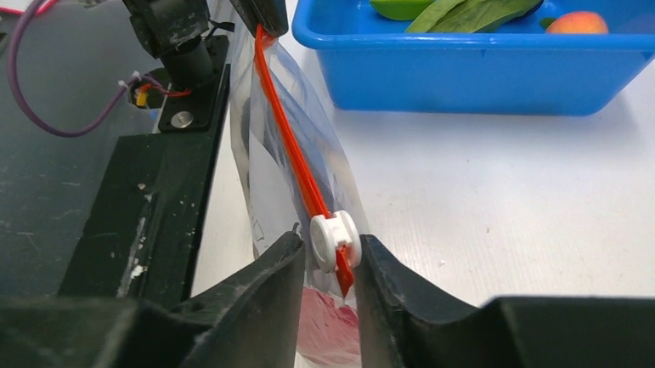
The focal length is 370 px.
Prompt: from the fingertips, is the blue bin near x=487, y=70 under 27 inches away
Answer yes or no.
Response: yes

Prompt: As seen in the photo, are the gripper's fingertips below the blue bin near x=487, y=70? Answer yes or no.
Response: yes

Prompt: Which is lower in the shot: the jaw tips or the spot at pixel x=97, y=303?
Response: the spot at pixel x=97, y=303

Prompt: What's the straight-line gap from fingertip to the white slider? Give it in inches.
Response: 1.0

